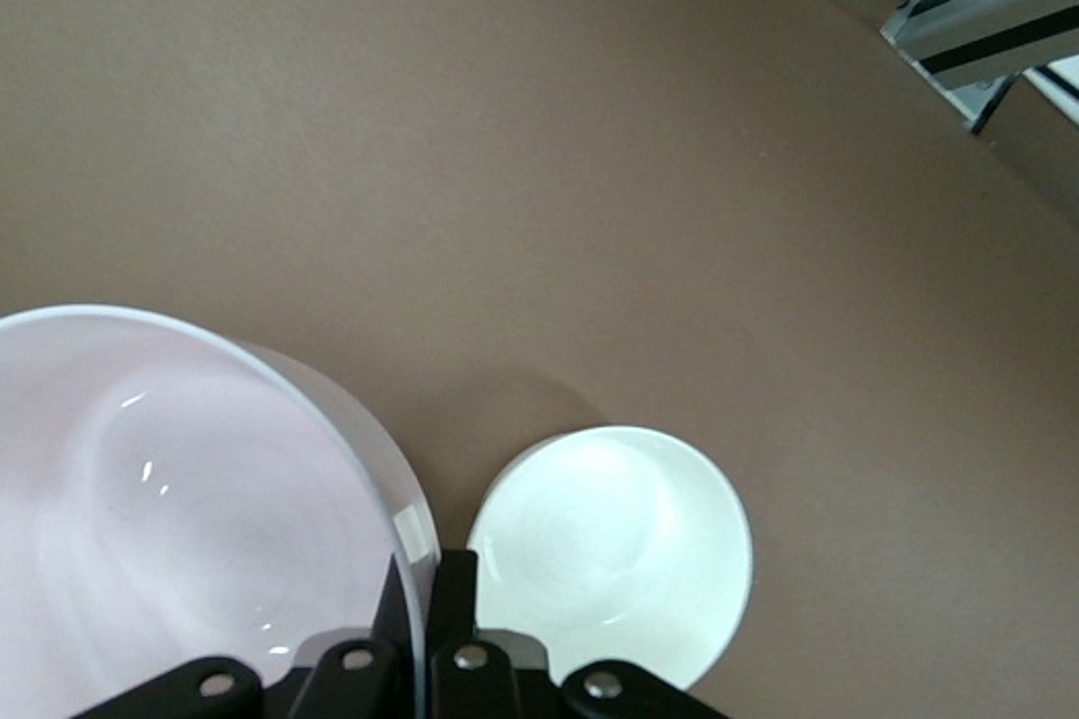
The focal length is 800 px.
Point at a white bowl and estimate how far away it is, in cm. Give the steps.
Position in the image: (611, 535)
Edges: (471, 547), (750, 561)
Span in the image = sqrt((750 - 471)^2 + (561 - 547)^2) = 279 px
Physical span ≈ 11.5 cm
Distance from the camera = focal length * physical span / span in the image = 800 * 11.5 / 279 = 33.0 cm
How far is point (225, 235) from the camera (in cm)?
32.9
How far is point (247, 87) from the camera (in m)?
0.329
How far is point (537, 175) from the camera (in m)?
0.352
